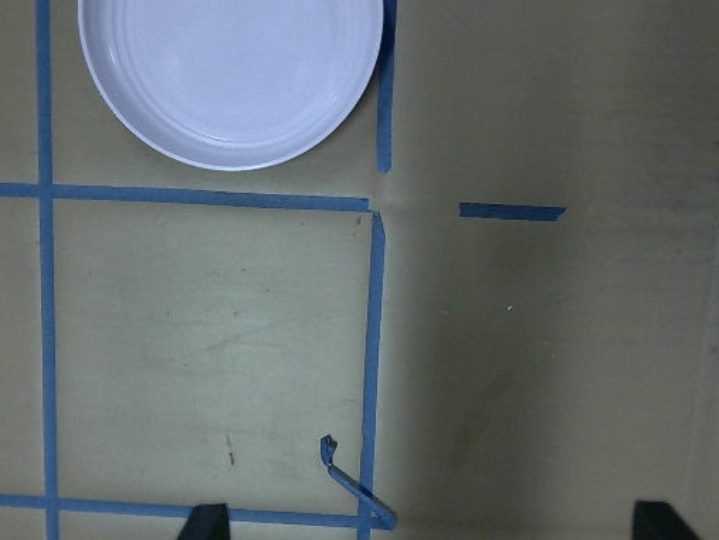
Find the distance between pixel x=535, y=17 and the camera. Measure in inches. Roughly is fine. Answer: roughly 17in
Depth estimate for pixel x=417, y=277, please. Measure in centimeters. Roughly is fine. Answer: roughly 47cm
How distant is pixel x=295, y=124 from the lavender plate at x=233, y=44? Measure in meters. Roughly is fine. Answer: roughly 0.07m
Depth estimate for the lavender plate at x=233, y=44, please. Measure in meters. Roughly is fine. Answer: roughly 0.45m
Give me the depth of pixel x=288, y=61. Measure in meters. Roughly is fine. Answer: roughly 0.45m
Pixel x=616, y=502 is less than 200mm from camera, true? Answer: no
